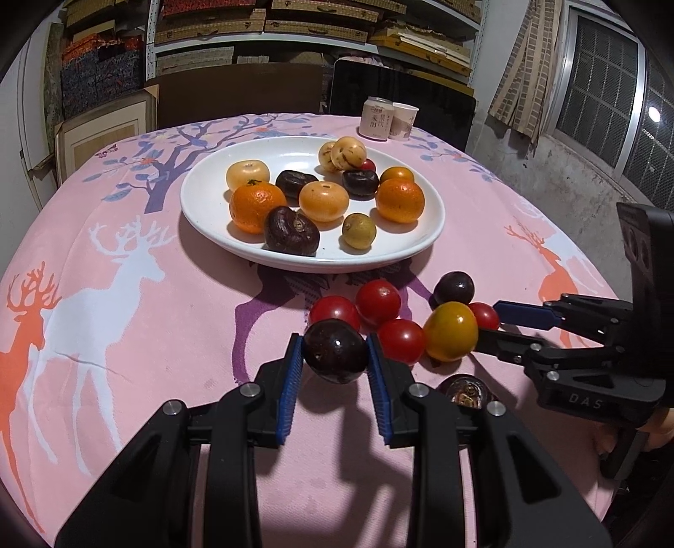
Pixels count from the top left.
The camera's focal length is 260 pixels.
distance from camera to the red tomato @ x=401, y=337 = 138 mm
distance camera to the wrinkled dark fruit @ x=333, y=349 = 106 mm
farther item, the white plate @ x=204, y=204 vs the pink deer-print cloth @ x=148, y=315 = the white plate
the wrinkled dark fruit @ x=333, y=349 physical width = 31 mm
